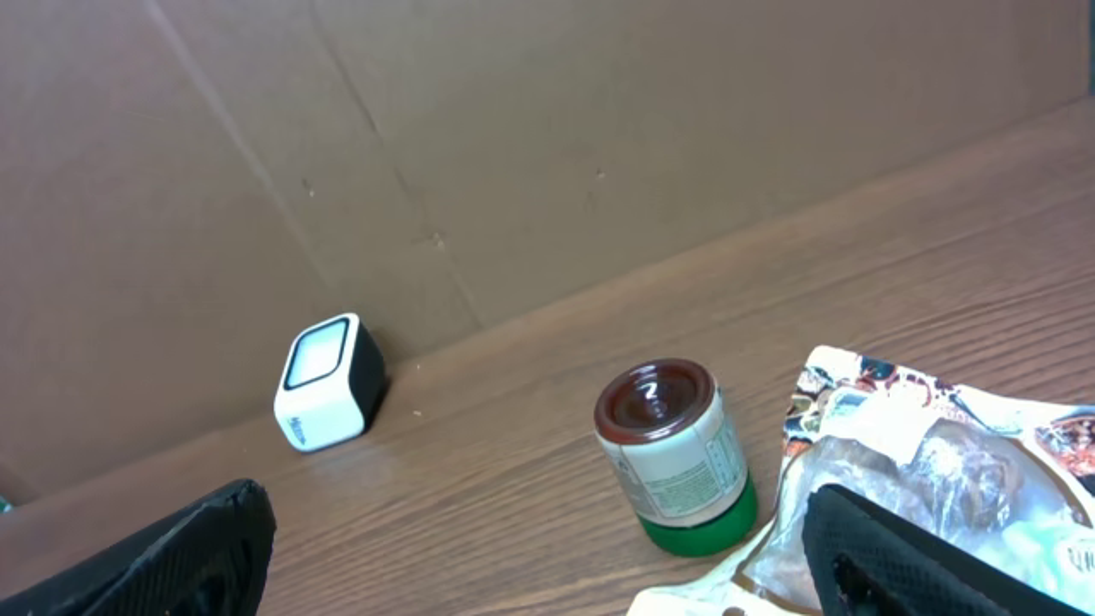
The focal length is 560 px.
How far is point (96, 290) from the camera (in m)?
0.667
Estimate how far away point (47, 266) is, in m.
0.655
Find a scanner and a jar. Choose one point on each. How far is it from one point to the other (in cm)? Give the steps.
Scanner: pixel (329, 380), depth ≈ 54.1 cm
Jar: pixel (674, 452), depth ≈ 25.0 cm
Gap in the image plane ≈ 26.7 cm
Depth gap = 54.1 - 25.0 = 29.1 cm
Distance = √(gap in the image plane² + depth gap²) = √(26.7² + 29.1²) = 39.5 cm
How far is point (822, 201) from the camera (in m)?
0.562
